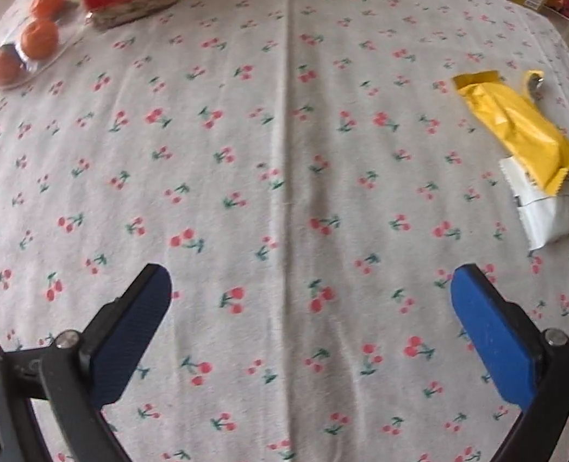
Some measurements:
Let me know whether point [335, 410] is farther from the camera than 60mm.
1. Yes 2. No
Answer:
1.
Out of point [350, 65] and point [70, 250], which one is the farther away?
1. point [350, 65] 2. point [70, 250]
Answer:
1.
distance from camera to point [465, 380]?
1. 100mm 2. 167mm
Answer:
2.
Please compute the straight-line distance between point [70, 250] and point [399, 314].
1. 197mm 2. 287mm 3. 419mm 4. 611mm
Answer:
1.
